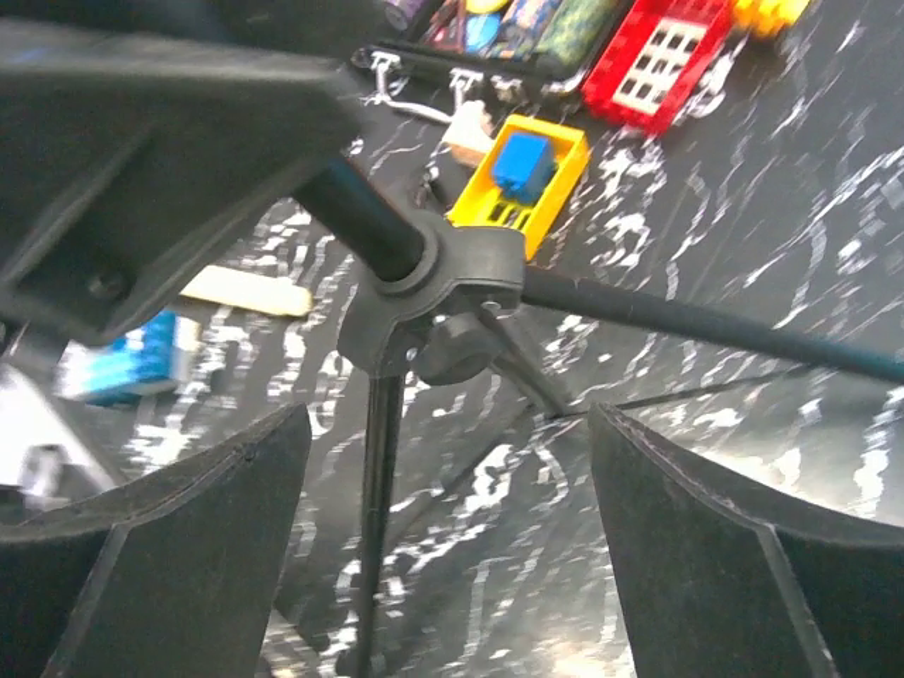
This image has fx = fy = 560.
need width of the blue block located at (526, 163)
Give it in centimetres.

4.3

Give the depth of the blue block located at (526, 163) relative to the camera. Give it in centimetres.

41.4

